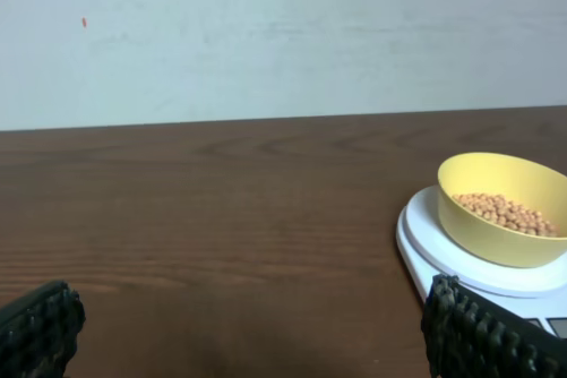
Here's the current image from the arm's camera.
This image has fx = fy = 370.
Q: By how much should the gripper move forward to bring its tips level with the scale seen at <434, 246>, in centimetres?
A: 18.4
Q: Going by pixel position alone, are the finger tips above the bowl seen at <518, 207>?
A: no
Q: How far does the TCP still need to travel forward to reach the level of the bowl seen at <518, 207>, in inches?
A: 8.8
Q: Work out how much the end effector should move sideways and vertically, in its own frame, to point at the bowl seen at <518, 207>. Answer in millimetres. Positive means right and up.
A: (247, -106)
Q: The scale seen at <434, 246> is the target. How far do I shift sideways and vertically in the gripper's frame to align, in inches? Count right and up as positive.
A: (6.0, -4.7)
